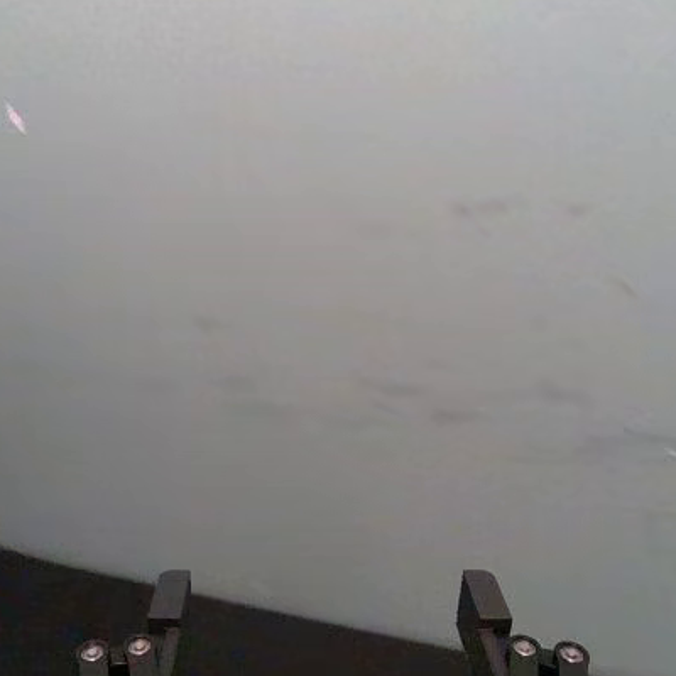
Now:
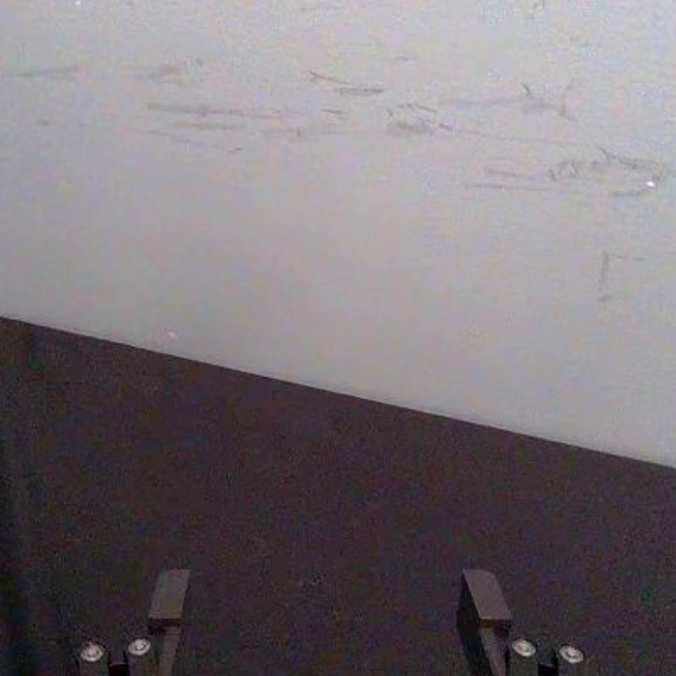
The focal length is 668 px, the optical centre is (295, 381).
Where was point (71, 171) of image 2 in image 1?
[164, 456]
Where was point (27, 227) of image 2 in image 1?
[128, 499]
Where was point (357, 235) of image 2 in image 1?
[415, 503]
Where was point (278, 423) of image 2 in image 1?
out of view
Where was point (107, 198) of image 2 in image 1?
[195, 476]
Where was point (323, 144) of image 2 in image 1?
[376, 431]
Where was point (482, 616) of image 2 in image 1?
on the gripper
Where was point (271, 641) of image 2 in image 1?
out of view
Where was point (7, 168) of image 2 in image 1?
[110, 454]
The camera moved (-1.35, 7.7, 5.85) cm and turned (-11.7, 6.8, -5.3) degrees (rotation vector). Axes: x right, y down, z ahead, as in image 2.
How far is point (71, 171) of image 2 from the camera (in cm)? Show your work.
Same point in image 1: (164, 456)
Lens distortion: small
Corrected for the turn = (164, 456) rotated by (11.7, -6.8, 5.3) degrees = (79, 303)
Parallax in y = 303 - 171 = 132 px
Pixels from centre = 303 - 381 = -78 px
Depth = (focal length · move down - pixels from centre · move ahead) / parallax = (668 · 7.7 - (-78) · 5.85) / 132 = (5143.6 - (-456.3)) / 132 = 5599.9 / 132 = 42.4 cm
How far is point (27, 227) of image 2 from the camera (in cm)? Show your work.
Same point in image 1: (128, 499)
Lens distortion: small
Corrected for the turn = (128, 499) rotated by (11.7, -6.8, 5.3) degrees = (39, 343)
Parallax in y = 343 - 227 = 116 px
Pixels from centre = 343 - 381 = -38 px
Depth = (focal length · move down - pixels from centre · move ahead) / parallax = (668 · 7.7 - (-38) · 5.85) / 116 = (5143.6 - (-222.3)) / 116 = 5365.9 / 116 = 46.3 cm
